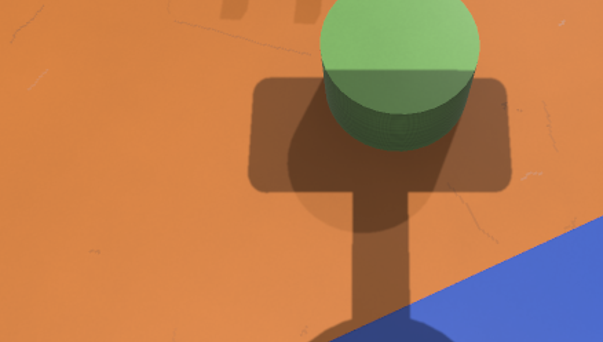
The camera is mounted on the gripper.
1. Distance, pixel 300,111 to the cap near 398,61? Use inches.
1.4
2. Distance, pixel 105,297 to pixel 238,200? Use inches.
1.6
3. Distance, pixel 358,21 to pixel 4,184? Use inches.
4.2
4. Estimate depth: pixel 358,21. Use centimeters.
18.8
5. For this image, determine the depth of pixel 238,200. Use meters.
0.199
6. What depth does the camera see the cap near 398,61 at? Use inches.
7.2
